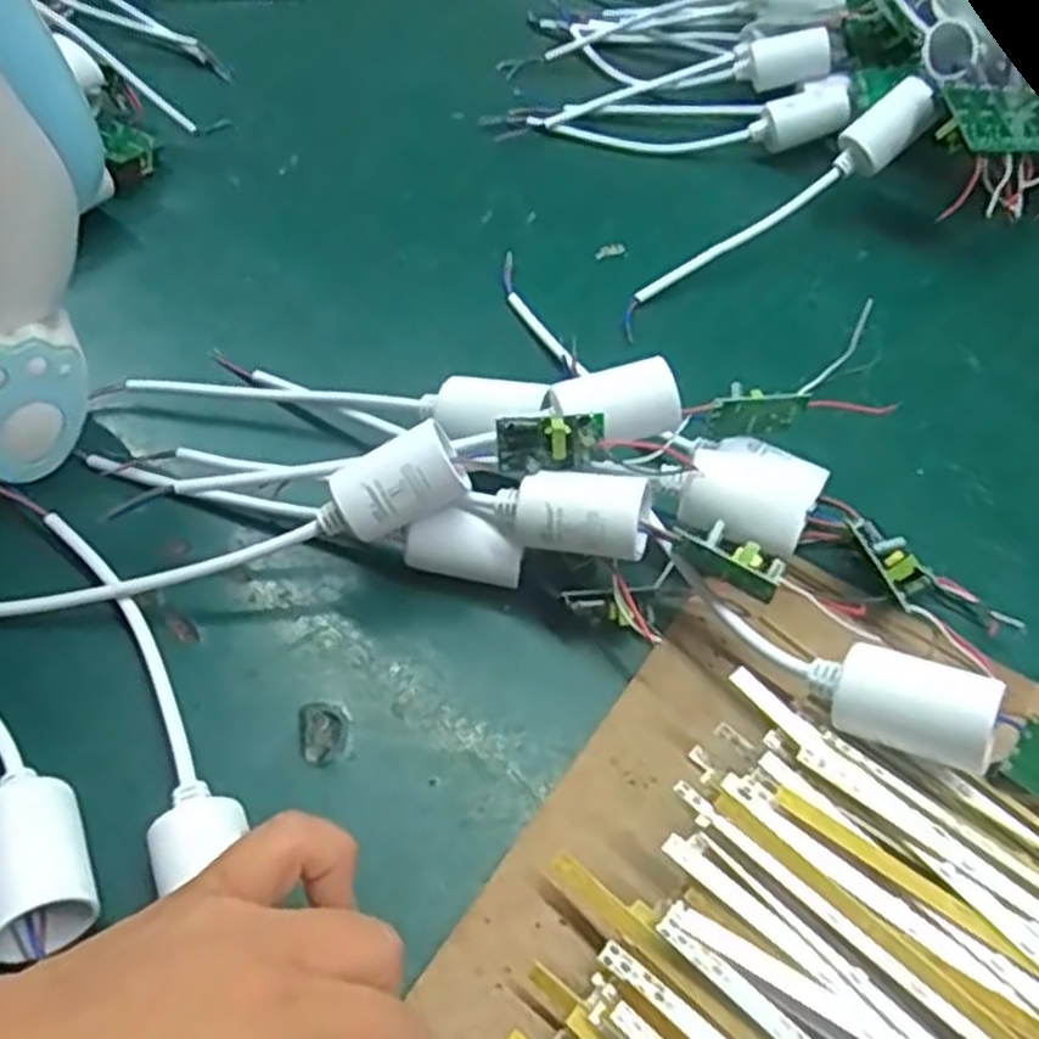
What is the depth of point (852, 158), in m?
0.455
